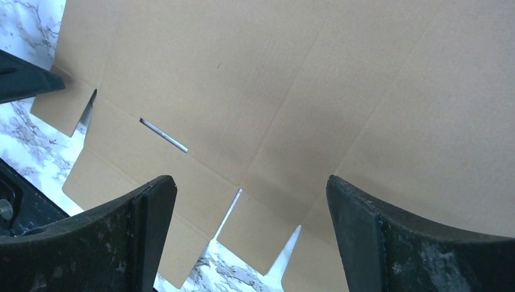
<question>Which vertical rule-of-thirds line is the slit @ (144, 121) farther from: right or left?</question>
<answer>Right.</answer>
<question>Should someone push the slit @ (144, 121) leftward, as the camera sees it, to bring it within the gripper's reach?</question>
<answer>No.</answer>
